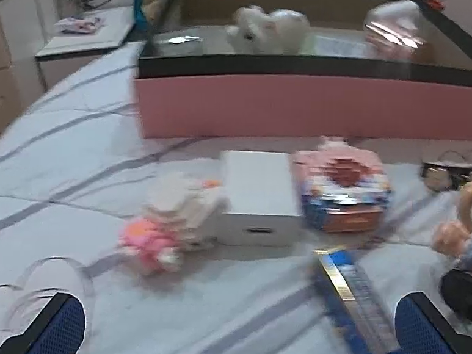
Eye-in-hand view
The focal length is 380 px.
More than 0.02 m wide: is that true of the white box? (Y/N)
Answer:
Y
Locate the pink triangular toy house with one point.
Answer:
This photo doesn't show any pink triangular toy house.
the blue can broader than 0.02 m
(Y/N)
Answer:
This photo doesn't show any blue can.
